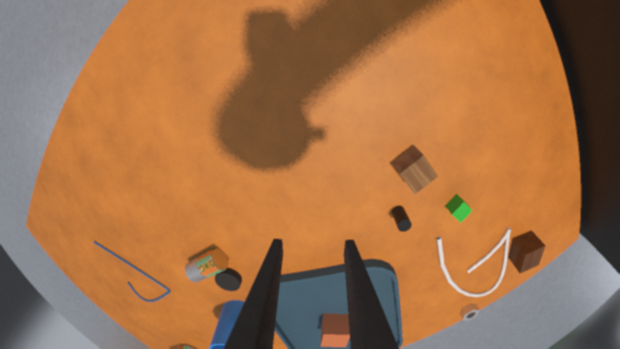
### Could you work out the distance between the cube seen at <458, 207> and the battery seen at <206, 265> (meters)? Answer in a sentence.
The distance separating the cube seen at <458, 207> and the battery seen at <206, 265> is roughly 0.328 m.

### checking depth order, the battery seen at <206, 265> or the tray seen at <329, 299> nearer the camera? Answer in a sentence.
Checking the battery seen at <206, 265> against the tray seen at <329, 299>, the one with less depth is the battery.

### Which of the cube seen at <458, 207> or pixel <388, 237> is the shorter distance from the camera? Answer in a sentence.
In the depth comparison of the cube seen at <458, 207> and pixel <388, 237>, the closer one is the cube seen at <458, 207>.

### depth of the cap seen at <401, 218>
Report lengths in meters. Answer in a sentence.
The depth at the cap seen at <401, 218> is 0.282 m.

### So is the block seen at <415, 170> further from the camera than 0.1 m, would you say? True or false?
true

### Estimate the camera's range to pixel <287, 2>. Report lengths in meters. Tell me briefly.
The distance between the lens and pixel <287, 2> is 0.219 m.

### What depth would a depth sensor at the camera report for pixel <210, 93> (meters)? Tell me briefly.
From the lens, pixel <210, 93> is about 0.259 m away.

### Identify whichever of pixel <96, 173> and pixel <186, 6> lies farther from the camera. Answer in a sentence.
Of the pair pixel <96, 173> and pixel <186, 6>, the one farther out is pixel <96, 173>.

